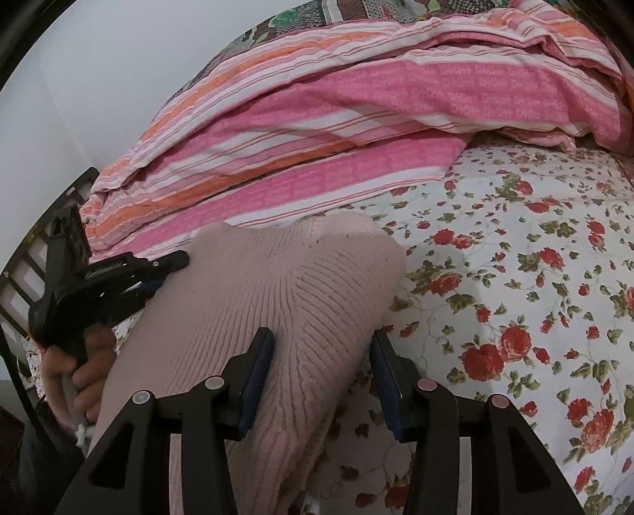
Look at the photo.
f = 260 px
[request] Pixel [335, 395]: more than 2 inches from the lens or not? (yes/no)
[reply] yes
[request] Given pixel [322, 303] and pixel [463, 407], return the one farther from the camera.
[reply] pixel [322, 303]
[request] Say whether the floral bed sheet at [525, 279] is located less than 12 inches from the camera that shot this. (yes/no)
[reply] yes
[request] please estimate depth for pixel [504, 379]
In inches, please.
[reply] 3.5 inches
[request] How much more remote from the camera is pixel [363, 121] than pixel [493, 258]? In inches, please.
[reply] 4.4 inches
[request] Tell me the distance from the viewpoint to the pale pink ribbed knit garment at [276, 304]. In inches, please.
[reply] 5.3 inches
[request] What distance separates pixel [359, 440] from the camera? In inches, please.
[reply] 3.9 inches
